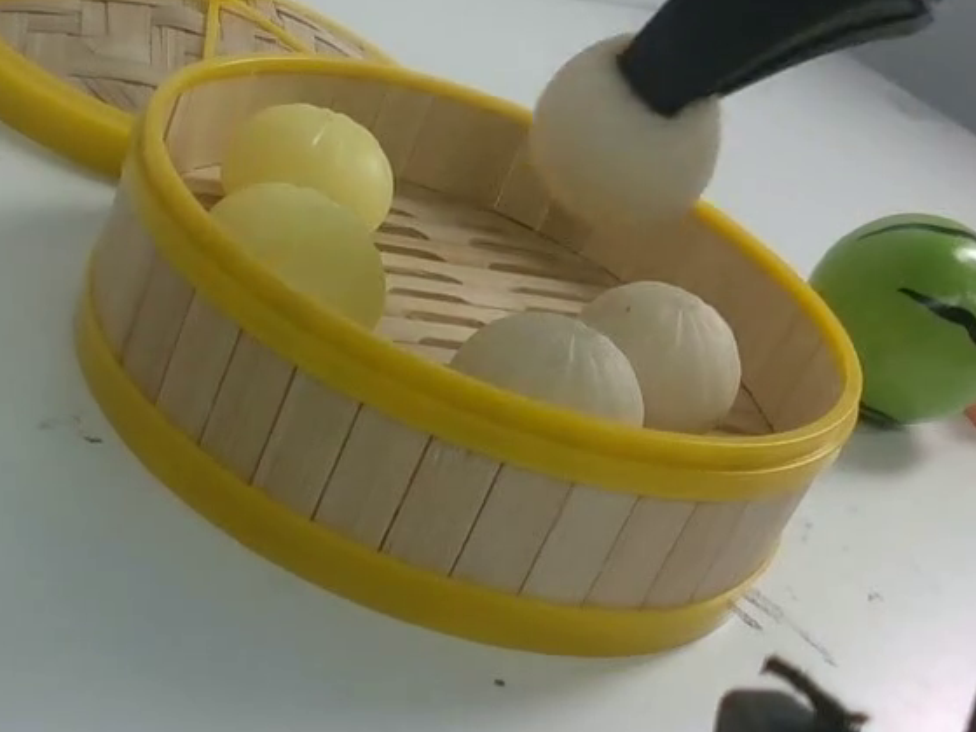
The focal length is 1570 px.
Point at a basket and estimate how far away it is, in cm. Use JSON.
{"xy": [535, 526], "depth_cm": 37.8}
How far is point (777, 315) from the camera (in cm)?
49.7
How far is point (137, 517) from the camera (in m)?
0.392
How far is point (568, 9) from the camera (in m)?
0.974
